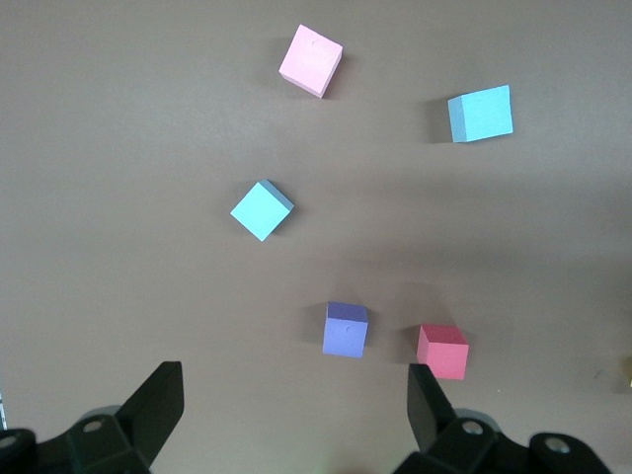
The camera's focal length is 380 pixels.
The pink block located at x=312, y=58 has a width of 6 centimeters.
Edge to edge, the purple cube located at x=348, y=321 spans 6 centimeters.
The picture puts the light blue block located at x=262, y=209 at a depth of 53 centimeters.
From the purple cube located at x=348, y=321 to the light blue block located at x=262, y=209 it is 21 centimeters.
